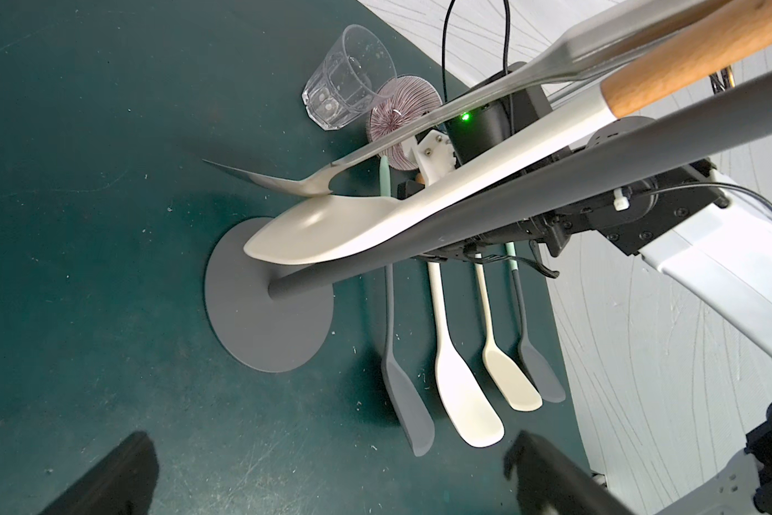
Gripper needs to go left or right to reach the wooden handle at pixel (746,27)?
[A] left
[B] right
B
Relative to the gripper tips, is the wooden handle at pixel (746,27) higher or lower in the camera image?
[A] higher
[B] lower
A
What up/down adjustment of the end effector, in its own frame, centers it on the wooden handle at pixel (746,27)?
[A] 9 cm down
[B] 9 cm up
B
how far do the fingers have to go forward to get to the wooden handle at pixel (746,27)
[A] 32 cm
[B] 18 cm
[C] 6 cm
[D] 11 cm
C
